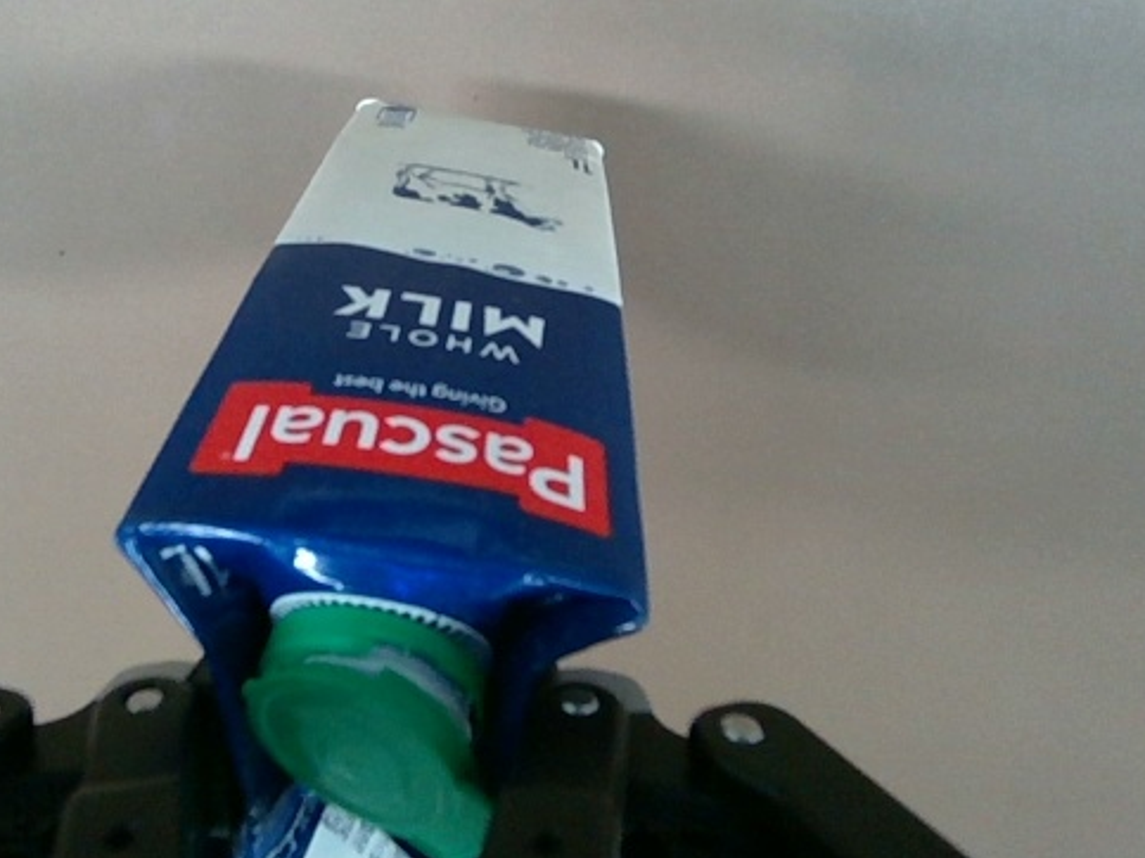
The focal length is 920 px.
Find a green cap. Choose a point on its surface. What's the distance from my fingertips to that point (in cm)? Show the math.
Where the fingertips would meet: at (395, 658), depth ≈ 16.4 cm
Green cap: at (368, 743), depth ≈ 10.9 cm
Forward = object depth - fingertip depth = 10.9 - 16.4 = -5.5 cm
Right of the fingertips ≈ 0.0 cm
Down from the fingertips ≈ -1.1 cm
Total distance = √(forward² + right² + down²) = √((-5.5)² + 0.0² + (-1.1)²) = 5.6 cm
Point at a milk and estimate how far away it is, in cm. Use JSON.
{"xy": [425, 408], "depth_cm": 13.0}
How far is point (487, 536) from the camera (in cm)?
11.1
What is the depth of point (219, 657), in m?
0.118
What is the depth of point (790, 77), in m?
0.387
